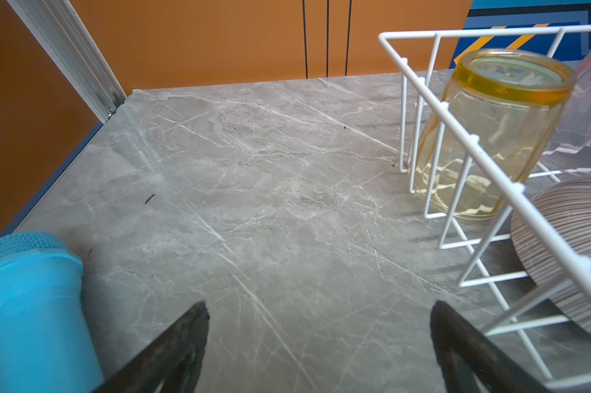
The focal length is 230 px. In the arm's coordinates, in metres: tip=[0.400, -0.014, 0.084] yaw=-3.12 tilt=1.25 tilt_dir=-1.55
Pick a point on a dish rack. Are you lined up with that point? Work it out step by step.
Dish rack: at (577, 265)
Going straight down, the gripper lands at: (318, 355)
Error right in the picture ≈ 0.072 m
Error up in the picture ≈ -0.002 m
Picture right, in the arm's axes = (cos(yaw), sin(yaw)) = (cos(-3.12), sin(-3.12)) = (-1.000, -0.022)
Picture up, in the arm's axes = (-sin(yaw), cos(yaw)) = (0.022, -1.000)
Move = error right × picture right + error up × picture up = 0.072 × (-1.000, -0.022) + (-0.002) × (0.022, -1.000) = (-0.072, 0.000) m
New position = tip + move = (0.400, -0.014) + (-0.072, 0.000) = (0.328, -0.014) m
Distance to move = √((-0.072)² + 0.000²) = 0.072 m
Lined up (within 0.02 m)? 0.072 ≥ 0.02, so no
